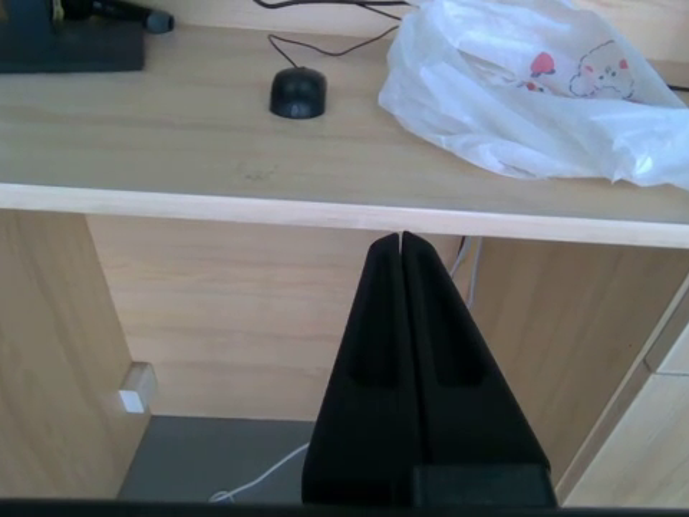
quick check: the spot at (632, 318) or the spot at (16, 22) closer to cam? spot at (632, 318)
Is it the spot at (23, 378) or the spot at (82, 282) that's farther from the camera? spot at (82, 282)
The spot at (672, 375) is how far from the camera in metres? A rough figure will do. 0.38
How far away does the spot at (276, 384) sit from the point where this was shot in metres? A rough figure will do. 1.15
Could you estimate how far the spot at (554, 125) is from the camera in metres? A rough figure will do. 0.30
